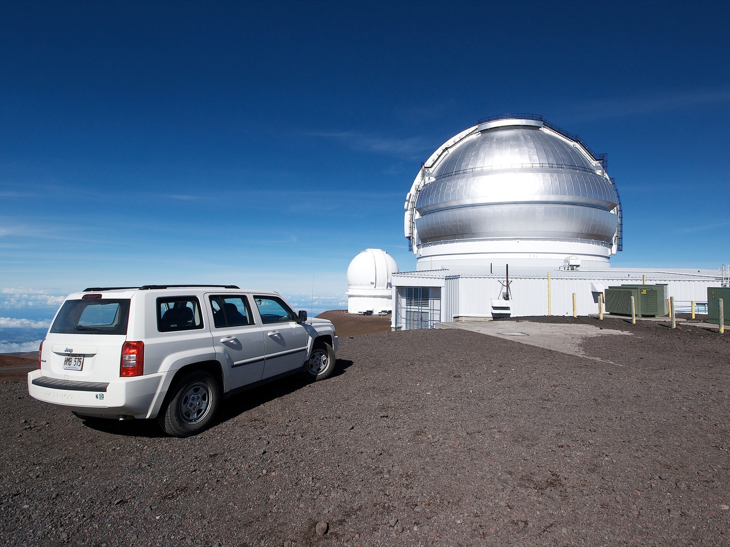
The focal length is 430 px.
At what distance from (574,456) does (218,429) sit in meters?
3.75

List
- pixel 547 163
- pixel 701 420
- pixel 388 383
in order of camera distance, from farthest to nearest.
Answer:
pixel 547 163
pixel 388 383
pixel 701 420

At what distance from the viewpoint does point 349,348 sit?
10.9 metres

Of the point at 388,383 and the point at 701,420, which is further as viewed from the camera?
the point at 388,383

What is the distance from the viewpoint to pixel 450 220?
96.0 feet

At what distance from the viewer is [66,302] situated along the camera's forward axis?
4973 millimetres

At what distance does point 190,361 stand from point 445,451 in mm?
2887

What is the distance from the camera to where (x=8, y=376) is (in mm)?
8105

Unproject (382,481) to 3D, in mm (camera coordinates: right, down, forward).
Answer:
(144, 1732, 3587)

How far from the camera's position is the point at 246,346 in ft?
18.5

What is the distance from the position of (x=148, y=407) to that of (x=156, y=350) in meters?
0.58

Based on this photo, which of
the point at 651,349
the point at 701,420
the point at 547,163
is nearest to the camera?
the point at 701,420

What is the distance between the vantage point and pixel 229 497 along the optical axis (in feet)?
11.0

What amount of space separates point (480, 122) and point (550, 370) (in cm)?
2990

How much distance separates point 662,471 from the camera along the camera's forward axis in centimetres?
378

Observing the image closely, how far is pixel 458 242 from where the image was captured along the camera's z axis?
29416 mm

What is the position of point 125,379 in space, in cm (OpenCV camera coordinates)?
(-241, 106, 429)

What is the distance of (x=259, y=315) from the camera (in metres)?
6.17

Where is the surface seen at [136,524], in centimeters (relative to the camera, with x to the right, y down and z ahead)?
(-160, 176, 299)

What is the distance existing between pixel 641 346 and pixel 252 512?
11.7m

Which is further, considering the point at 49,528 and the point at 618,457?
the point at 618,457

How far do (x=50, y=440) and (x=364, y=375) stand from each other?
461cm

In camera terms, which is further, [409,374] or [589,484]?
[409,374]
